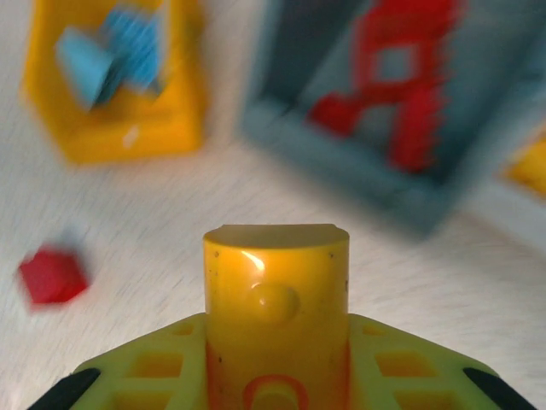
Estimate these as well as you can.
> Which is nearer to the camera, would you say: the surface at <531, 347> or the surface at <519, 53>?
surface at <531, 347>
> Which is nearer to the camera, would you say: the surface at <426, 108> or the surface at <160, 264>?
surface at <426, 108>
> How far into the scene is the surface at <372, 61>, counting from the camera? Measure in centimetres. Roughly is fine.
26
